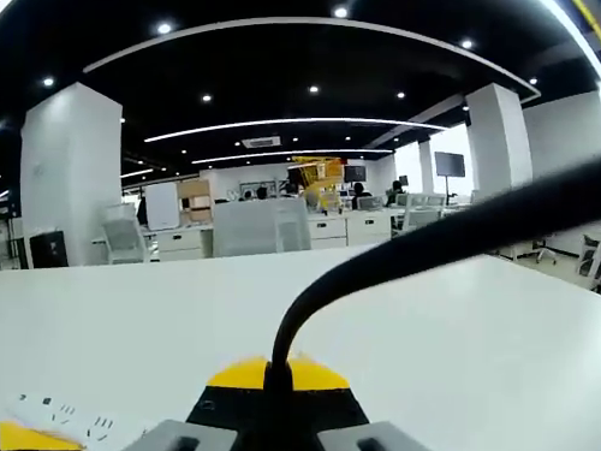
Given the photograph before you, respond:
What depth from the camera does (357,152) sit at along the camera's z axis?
5.182 m

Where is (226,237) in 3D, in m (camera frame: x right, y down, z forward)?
(-0.342, 0.055, 1.142)

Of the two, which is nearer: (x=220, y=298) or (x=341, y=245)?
(x=220, y=298)

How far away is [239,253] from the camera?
1.155 m

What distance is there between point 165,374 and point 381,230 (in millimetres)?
2106

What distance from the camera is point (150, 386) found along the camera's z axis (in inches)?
6.10

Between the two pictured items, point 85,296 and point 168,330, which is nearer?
point 168,330

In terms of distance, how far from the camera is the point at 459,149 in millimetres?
4788

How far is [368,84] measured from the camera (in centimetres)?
362.7

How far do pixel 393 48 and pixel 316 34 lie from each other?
3.394ft

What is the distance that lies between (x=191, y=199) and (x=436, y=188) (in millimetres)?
4991

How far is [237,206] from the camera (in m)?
1.155

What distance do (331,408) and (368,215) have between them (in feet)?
6.909

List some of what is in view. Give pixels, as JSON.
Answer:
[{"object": "cable", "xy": [465, 233]}, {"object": "connector", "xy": [275, 379]}, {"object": "strip", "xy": [69, 417]}]

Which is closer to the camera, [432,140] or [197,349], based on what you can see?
[197,349]

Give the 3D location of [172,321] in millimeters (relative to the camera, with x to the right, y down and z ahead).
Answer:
(-169, 128, 289)

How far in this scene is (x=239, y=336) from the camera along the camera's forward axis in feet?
0.843

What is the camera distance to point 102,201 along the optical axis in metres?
2.231
